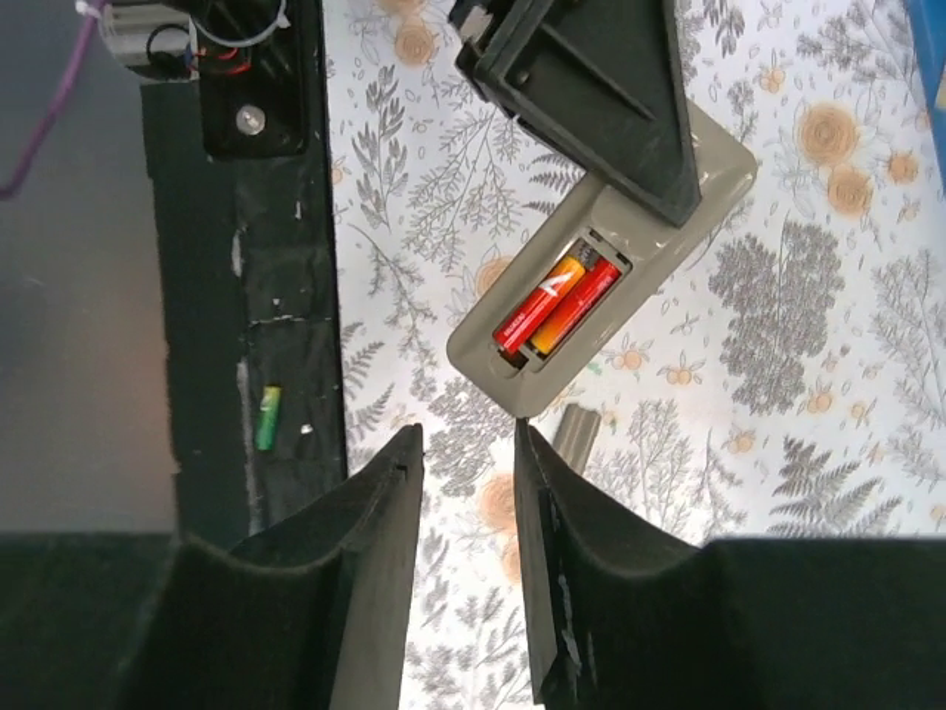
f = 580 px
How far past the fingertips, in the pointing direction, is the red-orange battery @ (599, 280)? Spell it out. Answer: three inches
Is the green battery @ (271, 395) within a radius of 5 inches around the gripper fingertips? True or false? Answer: false
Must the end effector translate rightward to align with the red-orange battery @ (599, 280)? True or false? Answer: true
